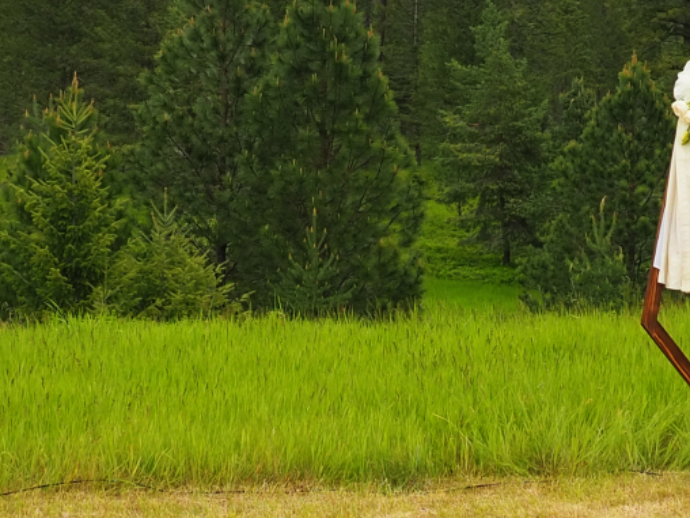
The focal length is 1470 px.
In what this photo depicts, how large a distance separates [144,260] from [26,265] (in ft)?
10.2

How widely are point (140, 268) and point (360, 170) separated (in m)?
4.31

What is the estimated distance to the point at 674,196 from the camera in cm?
749

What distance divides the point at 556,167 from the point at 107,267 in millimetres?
9141

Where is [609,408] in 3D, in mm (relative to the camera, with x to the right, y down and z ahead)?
(1612, 908, 8897)

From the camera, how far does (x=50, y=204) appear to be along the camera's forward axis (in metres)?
22.6

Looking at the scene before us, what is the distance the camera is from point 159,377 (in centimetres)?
991

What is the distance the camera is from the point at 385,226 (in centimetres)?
2355

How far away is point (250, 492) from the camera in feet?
25.9

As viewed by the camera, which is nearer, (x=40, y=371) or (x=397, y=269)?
(x=40, y=371)

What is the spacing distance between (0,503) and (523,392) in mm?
3384

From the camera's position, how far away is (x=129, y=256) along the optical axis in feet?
70.8

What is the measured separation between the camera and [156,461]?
26.5 ft

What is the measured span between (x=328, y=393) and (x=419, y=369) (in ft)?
3.50

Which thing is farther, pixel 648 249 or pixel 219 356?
pixel 648 249

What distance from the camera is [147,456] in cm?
810

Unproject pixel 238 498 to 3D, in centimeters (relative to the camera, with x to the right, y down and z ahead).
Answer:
(-55, 124, 772)

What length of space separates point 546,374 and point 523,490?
194cm

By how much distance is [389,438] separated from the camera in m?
8.44

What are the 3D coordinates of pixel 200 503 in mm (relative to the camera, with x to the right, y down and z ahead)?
(-729, 1243, 7555)

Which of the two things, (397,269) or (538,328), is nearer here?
(538,328)
